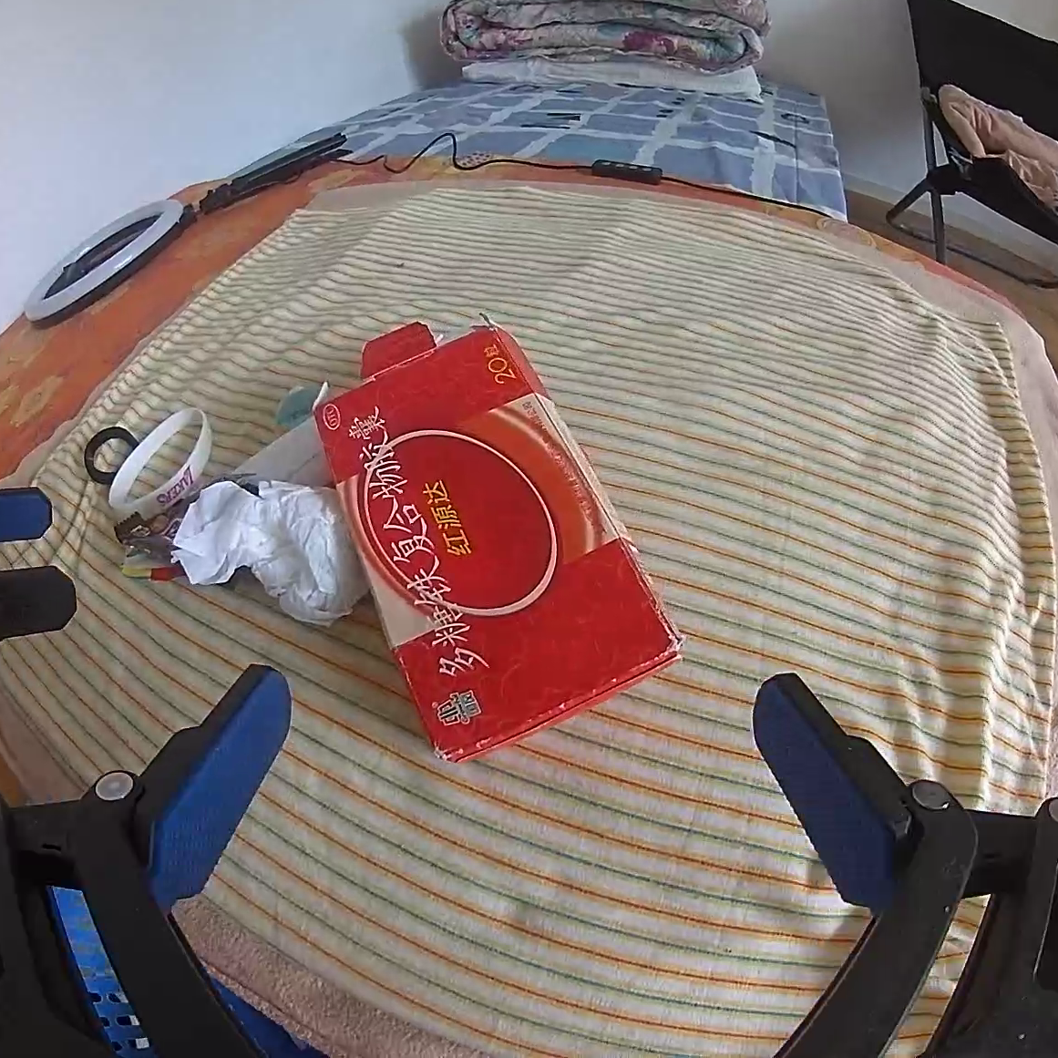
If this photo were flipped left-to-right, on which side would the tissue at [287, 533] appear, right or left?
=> right
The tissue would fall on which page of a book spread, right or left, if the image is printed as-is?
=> left
